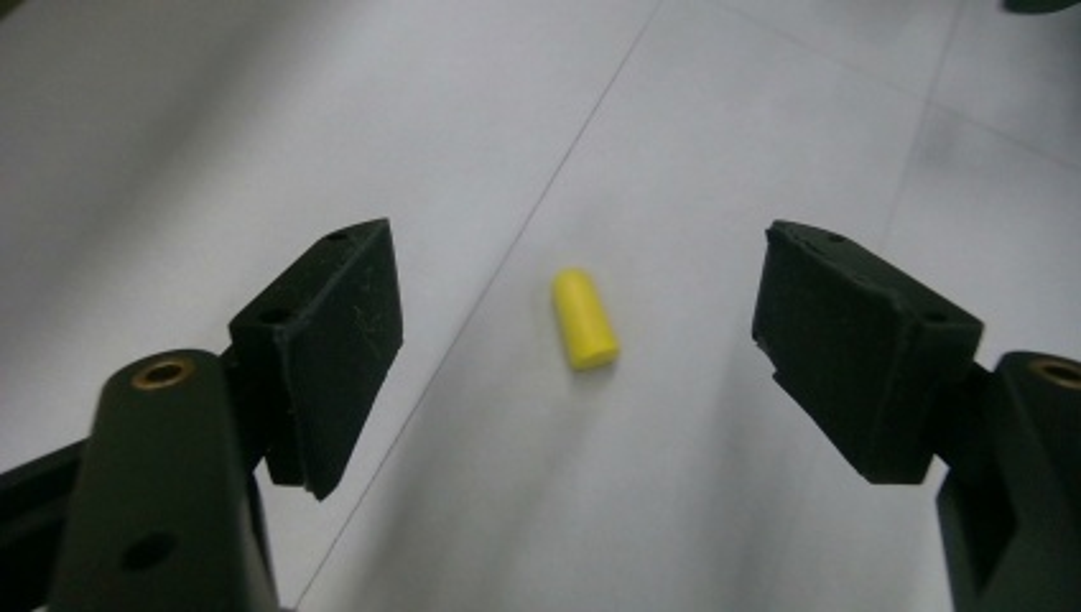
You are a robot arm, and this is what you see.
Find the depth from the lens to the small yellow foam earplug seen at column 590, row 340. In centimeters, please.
The distance from the camera to the small yellow foam earplug seen at column 590, row 340 is 13.0 centimeters.
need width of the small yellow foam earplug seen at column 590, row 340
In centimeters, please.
The span of the small yellow foam earplug seen at column 590, row 340 from edge to edge is 1.0 centimeters.
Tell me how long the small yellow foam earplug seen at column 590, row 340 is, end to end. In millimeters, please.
The overall length of the small yellow foam earplug seen at column 590, row 340 works out to 25 millimeters.
